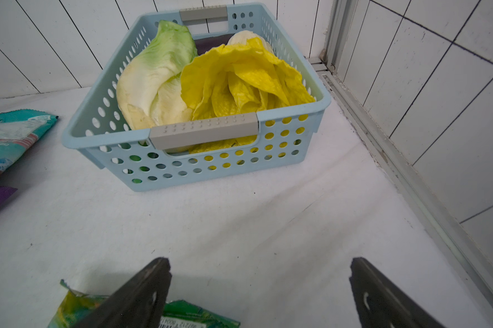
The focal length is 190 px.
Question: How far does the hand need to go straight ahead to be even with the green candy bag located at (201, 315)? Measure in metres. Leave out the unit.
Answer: 0.011

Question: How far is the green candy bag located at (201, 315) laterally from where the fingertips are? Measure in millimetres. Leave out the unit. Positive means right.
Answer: -42

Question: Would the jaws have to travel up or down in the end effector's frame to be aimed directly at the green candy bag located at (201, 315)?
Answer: down

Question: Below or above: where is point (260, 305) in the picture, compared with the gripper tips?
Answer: below

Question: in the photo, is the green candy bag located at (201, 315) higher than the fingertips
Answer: no

